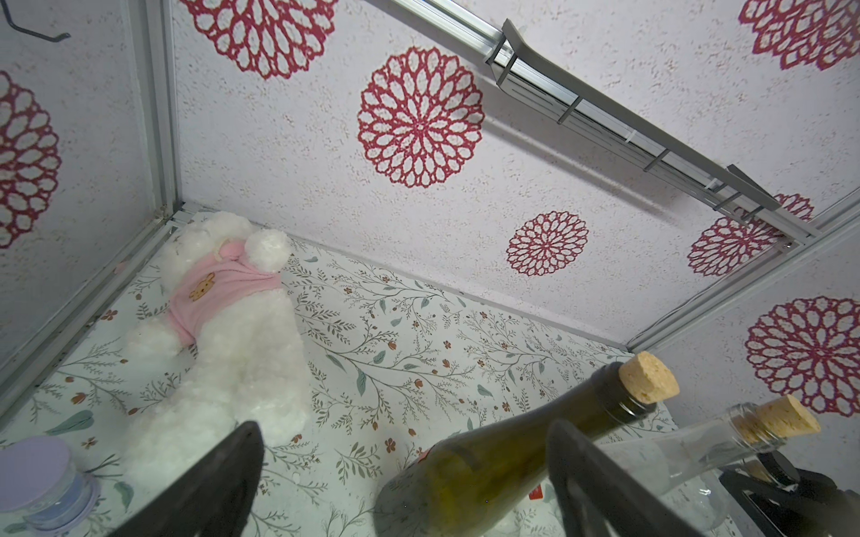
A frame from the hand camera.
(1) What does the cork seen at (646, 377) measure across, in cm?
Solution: I'd say 2.2 cm.
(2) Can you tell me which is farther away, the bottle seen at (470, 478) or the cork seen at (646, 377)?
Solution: The bottle is the farther one.
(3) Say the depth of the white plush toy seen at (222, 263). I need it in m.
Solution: 0.365 m, roughly.
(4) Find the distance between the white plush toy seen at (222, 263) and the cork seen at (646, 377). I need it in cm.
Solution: About 41.0 cm, straight-line.
